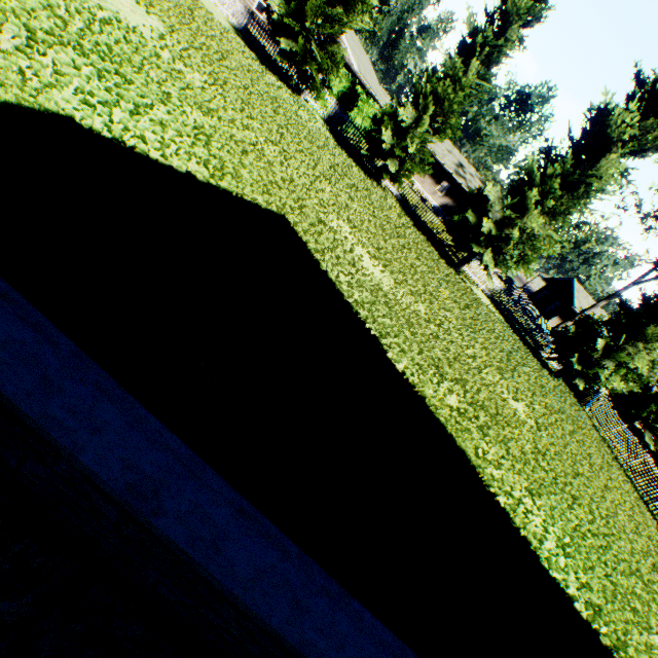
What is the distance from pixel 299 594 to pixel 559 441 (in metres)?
12.5

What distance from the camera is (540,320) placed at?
33781 mm

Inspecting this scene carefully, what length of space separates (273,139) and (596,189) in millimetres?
15021

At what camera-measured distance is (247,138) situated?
8133 mm

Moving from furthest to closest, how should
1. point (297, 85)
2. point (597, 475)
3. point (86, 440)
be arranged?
point (297, 85), point (597, 475), point (86, 440)

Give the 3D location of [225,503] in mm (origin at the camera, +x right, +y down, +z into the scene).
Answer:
(-508, 856, 1616)

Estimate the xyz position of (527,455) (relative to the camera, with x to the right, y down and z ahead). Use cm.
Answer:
(476, 304, 788)

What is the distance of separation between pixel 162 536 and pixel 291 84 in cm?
2488

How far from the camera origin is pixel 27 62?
13.6 feet

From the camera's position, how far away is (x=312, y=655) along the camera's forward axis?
4.99 feet

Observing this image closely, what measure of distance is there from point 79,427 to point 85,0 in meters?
9.35

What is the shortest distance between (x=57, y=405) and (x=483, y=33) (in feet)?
68.1

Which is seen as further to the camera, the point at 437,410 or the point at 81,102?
the point at 437,410

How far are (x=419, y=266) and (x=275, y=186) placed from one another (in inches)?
295

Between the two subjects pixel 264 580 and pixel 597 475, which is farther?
pixel 597 475

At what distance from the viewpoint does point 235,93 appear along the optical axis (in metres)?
10.2

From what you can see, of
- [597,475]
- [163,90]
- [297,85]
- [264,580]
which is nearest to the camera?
[264,580]

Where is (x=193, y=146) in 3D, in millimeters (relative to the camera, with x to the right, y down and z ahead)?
(-2376, -3207, 5781)

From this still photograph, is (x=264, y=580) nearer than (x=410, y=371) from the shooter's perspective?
Yes

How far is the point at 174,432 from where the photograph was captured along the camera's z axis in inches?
102

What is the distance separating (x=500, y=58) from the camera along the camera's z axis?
1517 cm

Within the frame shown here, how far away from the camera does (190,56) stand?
357 inches

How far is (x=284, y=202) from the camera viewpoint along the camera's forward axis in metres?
7.20
